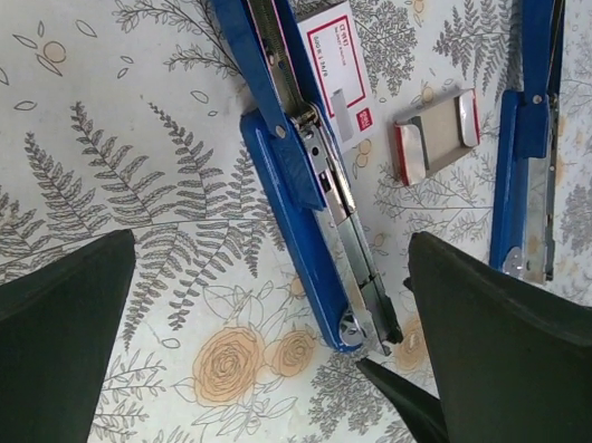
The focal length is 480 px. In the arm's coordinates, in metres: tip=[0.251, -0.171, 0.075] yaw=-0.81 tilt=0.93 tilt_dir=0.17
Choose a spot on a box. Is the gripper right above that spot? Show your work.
Box: at (327, 29)
Going straight down, the gripper lands at: (176, 206)
Offset right in the picture: about 0.071 m
Offset up in the picture: about 0.077 m
Picture right, in the arm's axes = (cos(yaw), sin(yaw)) = (cos(-0.81), sin(-0.81)) = (0.689, -0.724)
Picture up, in the arm's axes = (-sin(yaw), cos(yaw)) = (0.724, 0.689)
Move = offset right * picture right + offset up * picture up = 0.071 * (0.689, -0.724) + 0.077 * (0.724, 0.689) = (0.105, 0.002) m
Target = tip + move = (0.251, -0.171) + (0.105, 0.002) = (0.356, -0.169) m
Distance to move = sqrt(0.105^2 + 0.002^2) = 0.105 m
Lined up (within 0.02 m)? 0.105 >= 0.02, so no
